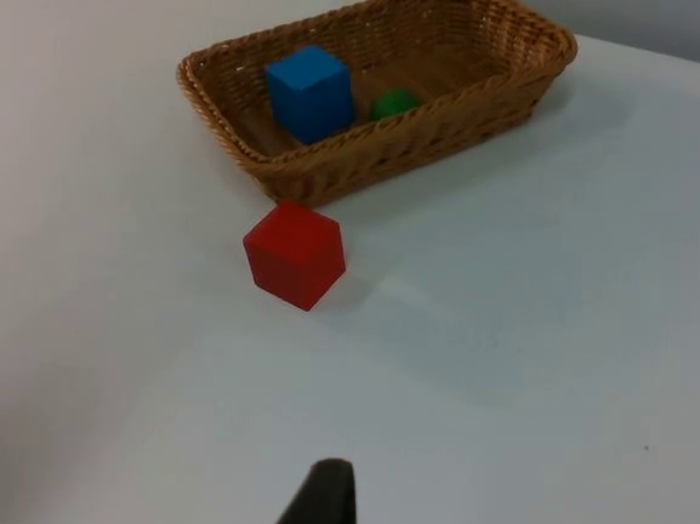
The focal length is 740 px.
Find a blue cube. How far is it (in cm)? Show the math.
Pixel: (308, 84)
Edge pixels: (273, 109), (350, 78)
Size in the image = √((350 − 273)² + (109 − 78)²) = 83 px
Real size ≈ 7.1 cm
Depth = focal length × real size / size in the image = 740 × 7.1 / 83 = 63.3 cm
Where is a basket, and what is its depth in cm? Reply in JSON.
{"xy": [478, 60], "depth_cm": 69.8}
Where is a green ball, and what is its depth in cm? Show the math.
Pixel: (397, 101)
Edge pixels: (371, 108), (414, 96)
Size in the image = √((414 − 371)² + (108 − 96)²) = 45 px
Real size ≈ 3.7 cm
Depth = focal length × real size / size in the image = 740 × 3.7 / 45 = 60.8 cm
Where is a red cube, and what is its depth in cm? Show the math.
Pixel: (295, 252)
Edge pixels: (253, 230), (339, 276)
Size in the image = √((339 − 253)² + (276 − 230)²) = 98 px
Real size ≈ 7.0 cm
Depth = focal length × real size / size in the image = 740 × 7.0 / 98 = 52.9 cm
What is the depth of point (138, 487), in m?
0.440
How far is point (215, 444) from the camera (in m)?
0.456
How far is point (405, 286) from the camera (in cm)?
53.2
